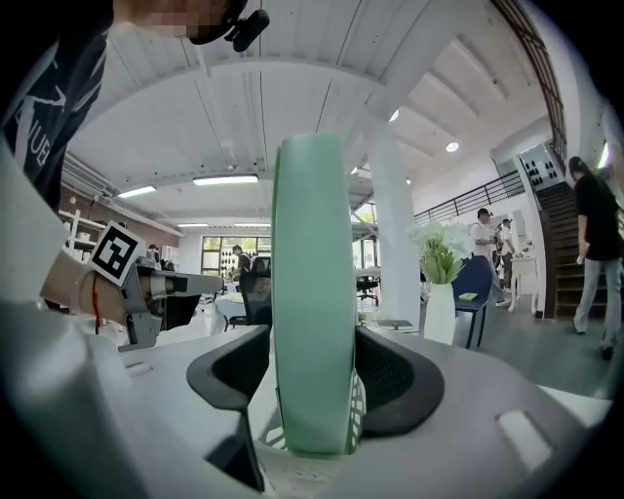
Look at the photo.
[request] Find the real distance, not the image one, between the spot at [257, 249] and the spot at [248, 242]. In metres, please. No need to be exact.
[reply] 0.5 metres
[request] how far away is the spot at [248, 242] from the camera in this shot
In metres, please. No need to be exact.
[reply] 5.5 metres
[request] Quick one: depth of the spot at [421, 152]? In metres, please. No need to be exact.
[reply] 4.5 metres
